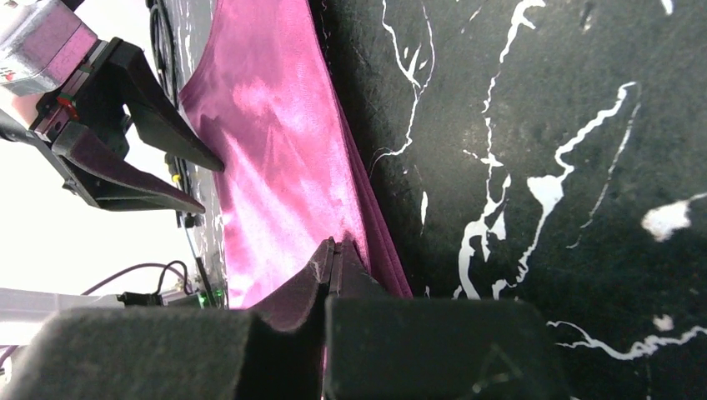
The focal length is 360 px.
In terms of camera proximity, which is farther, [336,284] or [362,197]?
[362,197]

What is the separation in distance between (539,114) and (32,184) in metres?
0.81

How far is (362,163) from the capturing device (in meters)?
0.13

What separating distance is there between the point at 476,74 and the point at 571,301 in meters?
0.06

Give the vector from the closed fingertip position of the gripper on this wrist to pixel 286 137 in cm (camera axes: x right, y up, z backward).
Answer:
(-2.6, 5.1, -3.3)

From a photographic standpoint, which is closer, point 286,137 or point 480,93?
point 480,93

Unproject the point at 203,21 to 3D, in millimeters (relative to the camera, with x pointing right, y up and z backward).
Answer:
(-129, 157, -308)

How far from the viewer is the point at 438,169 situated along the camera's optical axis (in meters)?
0.10

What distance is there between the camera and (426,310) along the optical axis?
0.03 meters

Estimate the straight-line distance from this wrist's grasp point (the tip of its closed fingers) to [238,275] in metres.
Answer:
0.20

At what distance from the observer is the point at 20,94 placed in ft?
0.66

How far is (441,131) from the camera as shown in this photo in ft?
0.32

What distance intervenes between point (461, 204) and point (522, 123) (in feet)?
0.09

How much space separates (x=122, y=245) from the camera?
0.78 metres

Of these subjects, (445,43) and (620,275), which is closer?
(620,275)

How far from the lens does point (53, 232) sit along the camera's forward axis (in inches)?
26.98

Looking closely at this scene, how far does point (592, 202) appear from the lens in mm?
69

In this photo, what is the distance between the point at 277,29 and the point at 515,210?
5.34 inches

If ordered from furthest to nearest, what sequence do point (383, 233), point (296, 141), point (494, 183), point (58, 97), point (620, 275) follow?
point (58, 97) → point (296, 141) → point (383, 233) → point (494, 183) → point (620, 275)

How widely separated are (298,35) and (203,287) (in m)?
0.59

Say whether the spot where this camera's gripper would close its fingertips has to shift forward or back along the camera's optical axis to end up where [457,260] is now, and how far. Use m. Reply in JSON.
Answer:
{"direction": "back", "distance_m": 0.047}

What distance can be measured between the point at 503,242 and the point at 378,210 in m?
0.05

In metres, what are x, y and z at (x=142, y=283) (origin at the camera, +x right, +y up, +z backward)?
(-0.506, -0.192, -0.860)

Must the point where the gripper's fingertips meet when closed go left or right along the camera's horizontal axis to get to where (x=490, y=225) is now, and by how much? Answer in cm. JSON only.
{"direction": "right", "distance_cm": 4.2}

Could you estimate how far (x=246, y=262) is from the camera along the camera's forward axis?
299 mm

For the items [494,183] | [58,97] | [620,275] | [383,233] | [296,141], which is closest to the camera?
[620,275]

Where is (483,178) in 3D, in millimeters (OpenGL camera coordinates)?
(32, 6, -90)
